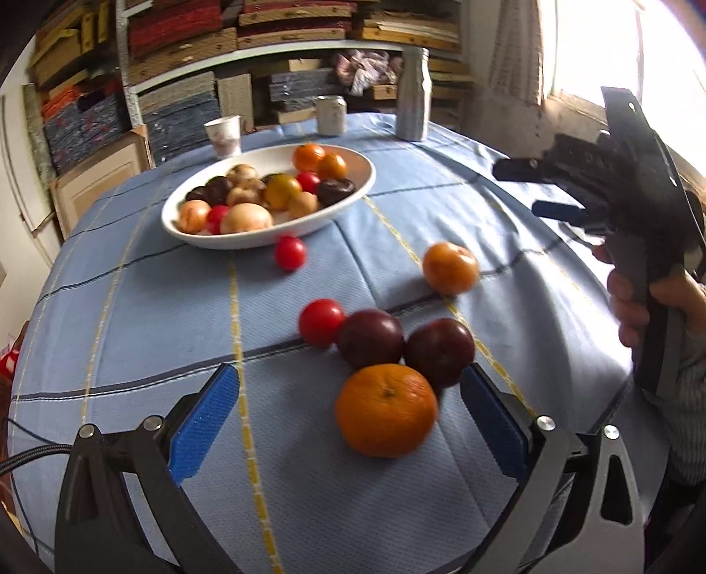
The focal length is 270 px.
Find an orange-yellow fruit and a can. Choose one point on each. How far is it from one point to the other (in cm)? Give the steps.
Orange-yellow fruit: at (450, 267), depth ≈ 18.2 cm
Can: at (331, 115), depth ≈ 47.7 cm
Difference across the image ≈ 36.2 cm
Depth difference = 47.7 - 18.2 = 29.5 cm
Straight-line distance = √(difference across the image² + depth difference²) = √(36.2² + 29.5²) = 46.7 cm
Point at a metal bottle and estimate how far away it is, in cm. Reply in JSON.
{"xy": [413, 95], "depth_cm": 42.3}
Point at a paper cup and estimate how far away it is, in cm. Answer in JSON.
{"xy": [223, 136], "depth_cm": 42.5}
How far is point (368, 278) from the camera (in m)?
0.217
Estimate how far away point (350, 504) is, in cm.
10.5
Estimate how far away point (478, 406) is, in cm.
8.9
